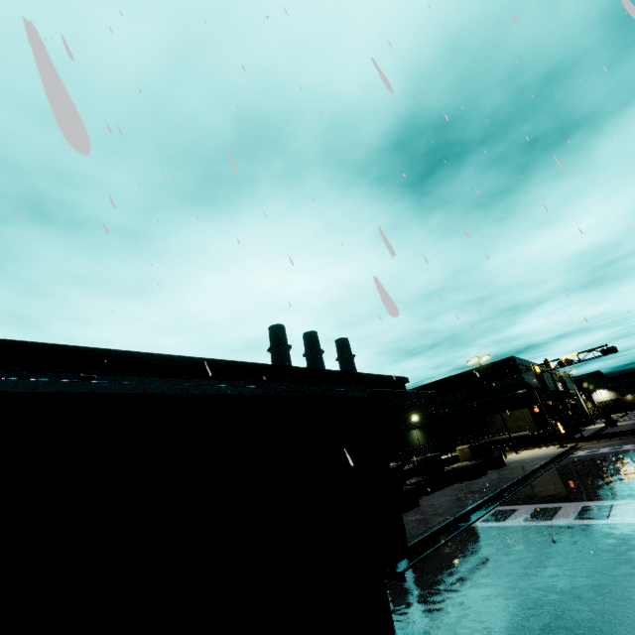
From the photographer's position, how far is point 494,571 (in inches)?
274

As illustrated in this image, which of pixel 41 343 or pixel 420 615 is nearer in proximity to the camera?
pixel 420 615

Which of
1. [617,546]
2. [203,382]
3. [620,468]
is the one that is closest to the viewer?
[203,382]

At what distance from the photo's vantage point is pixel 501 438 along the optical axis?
123 ft

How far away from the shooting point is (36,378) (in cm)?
308

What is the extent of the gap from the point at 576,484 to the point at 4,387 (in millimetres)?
19044

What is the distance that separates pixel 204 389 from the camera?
416 cm

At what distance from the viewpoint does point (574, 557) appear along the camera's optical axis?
6.85 m

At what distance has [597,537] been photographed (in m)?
7.68

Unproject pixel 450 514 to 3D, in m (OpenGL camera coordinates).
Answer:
(4.91, -7.24, -11.67)

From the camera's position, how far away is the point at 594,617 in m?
4.72

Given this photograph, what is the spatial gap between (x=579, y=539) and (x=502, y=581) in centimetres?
304

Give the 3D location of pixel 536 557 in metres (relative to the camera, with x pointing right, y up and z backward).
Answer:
(4.99, -5.46, -7.24)

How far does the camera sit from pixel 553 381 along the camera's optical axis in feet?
185

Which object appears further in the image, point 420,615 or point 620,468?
point 620,468

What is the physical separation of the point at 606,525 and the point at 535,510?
3.02 m

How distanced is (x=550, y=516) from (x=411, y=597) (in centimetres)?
655

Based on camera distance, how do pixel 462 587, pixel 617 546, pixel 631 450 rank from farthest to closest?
pixel 631 450 > pixel 617 546 > pixel 462 587

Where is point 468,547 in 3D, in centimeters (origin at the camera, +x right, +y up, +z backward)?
(417, -632, -874)

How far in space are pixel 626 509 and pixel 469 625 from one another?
7794 mm

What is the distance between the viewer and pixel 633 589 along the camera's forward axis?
17.2 ft

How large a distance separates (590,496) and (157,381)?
596 inches

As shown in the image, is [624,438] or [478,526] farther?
[624,438]
